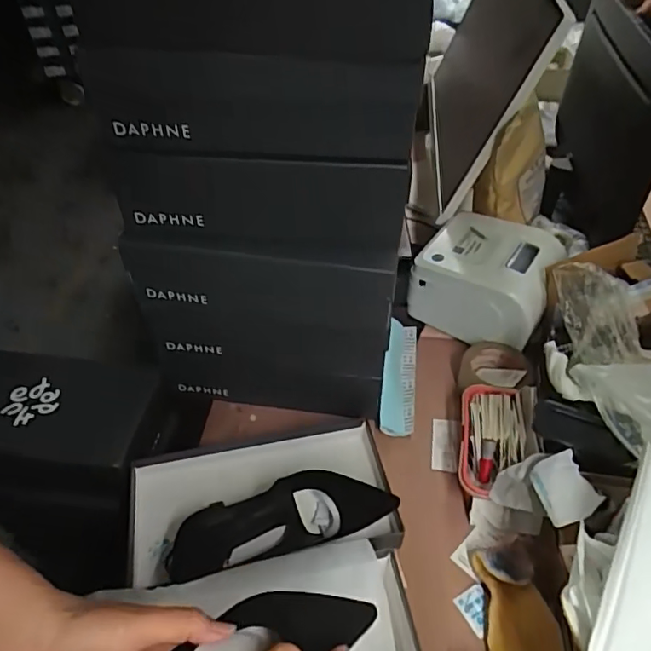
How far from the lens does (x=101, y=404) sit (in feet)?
2.347

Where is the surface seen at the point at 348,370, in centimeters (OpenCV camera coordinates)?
(3.0, 5.7, 70.1)

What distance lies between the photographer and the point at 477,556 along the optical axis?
0.615 m

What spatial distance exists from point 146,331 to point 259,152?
1522mm

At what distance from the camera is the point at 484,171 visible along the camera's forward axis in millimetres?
857

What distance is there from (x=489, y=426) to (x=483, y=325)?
19.5 cm

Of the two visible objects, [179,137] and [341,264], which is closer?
[179,137]

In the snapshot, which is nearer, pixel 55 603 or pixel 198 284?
pixel 55 603

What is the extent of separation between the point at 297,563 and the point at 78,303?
179.1 centimetres

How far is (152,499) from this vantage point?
2.243 feet

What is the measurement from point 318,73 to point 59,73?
2.362 metres

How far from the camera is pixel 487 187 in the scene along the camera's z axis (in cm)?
88.2

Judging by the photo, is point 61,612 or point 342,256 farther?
point 342,256

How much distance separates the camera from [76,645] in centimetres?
33.5

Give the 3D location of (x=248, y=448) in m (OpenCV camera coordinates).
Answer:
(-0.098, 0.157, 0.703)

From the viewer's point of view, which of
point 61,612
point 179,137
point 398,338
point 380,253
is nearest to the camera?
point 61,612

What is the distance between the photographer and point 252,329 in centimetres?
65.1

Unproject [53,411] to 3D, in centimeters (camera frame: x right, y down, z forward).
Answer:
(-35.0, 11.1, 70.9)

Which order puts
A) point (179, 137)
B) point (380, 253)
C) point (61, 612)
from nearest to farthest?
point (61, 612) → point (179, 137) → point (380, 253)

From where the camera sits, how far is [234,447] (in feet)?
2.289

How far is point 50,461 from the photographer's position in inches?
25.96

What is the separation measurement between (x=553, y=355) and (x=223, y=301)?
38.4 centimetres

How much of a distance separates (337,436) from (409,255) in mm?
402
